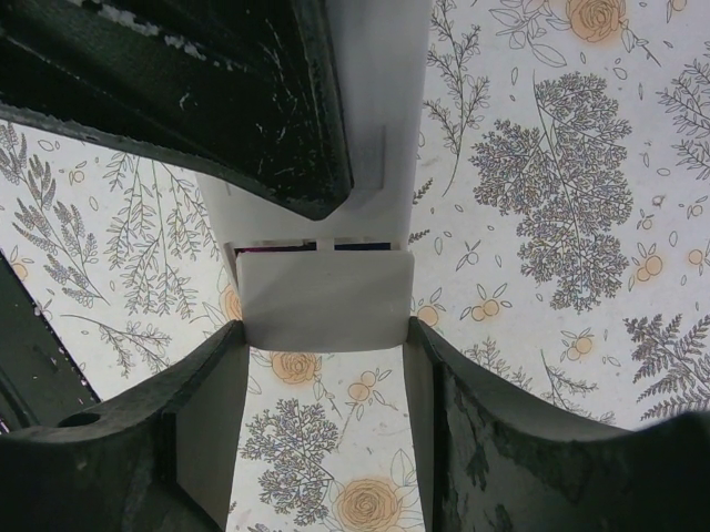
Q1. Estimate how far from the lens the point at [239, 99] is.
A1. 3.4in

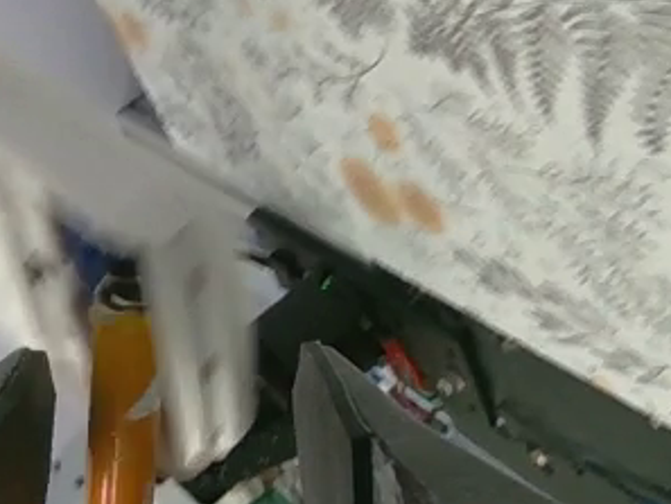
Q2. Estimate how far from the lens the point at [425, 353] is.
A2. 20.8in

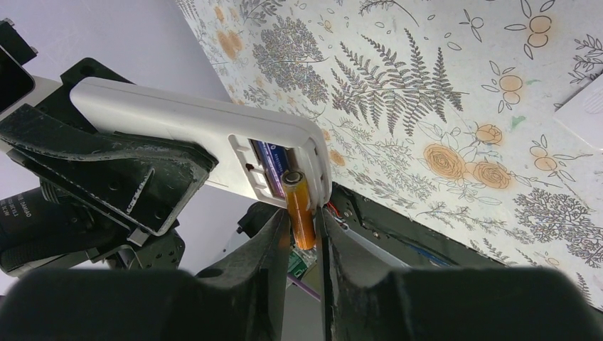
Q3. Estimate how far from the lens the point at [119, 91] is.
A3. 5.5in

